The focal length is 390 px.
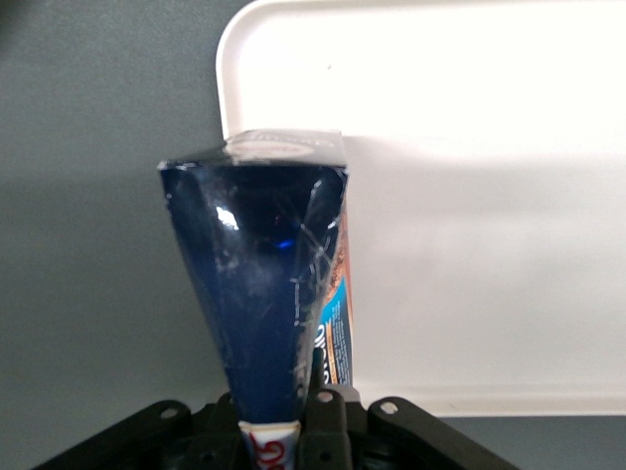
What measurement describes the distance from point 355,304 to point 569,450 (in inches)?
7.59

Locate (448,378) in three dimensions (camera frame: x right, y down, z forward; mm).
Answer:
(89, 94, 252)

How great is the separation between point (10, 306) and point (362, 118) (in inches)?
10.11

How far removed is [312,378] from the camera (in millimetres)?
130

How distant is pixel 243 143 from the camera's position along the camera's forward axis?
12.8 centimetres

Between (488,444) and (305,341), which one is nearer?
(305,341)

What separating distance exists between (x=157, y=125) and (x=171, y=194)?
0.154m

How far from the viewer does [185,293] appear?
0.806 ft

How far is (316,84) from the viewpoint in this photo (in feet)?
0.653

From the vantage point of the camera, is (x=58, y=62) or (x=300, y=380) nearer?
(x=300, y=380)

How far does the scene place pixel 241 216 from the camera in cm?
7.6

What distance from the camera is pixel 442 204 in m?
0.216

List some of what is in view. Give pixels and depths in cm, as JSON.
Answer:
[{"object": "pale pinkish-cream tray", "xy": [490, 193], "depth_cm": 21.3}, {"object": "cookie box", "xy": [263, 294], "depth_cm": 8.1}]

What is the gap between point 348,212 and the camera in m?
0.220

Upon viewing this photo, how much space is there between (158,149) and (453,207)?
0.553 feet

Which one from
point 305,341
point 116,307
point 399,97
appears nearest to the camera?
point 305,341

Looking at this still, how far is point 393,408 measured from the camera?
10.7 cm

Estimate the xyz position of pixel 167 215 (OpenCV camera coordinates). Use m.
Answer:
(-0.086, -0.012, 0.228)
